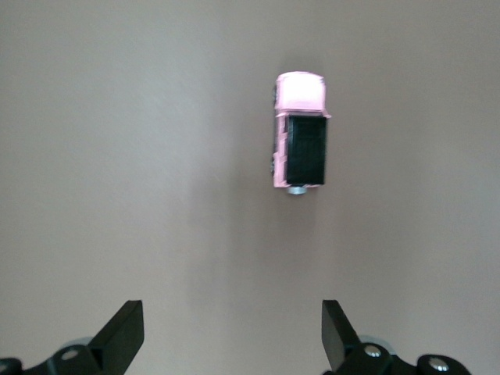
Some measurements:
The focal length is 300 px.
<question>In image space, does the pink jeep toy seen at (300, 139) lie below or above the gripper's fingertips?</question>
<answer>above</answer>
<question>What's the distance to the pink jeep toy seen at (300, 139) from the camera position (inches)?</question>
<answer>12.0</answer>
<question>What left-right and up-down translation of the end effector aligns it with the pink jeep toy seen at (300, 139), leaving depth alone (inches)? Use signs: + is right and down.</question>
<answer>2.3, -4.0</answer>
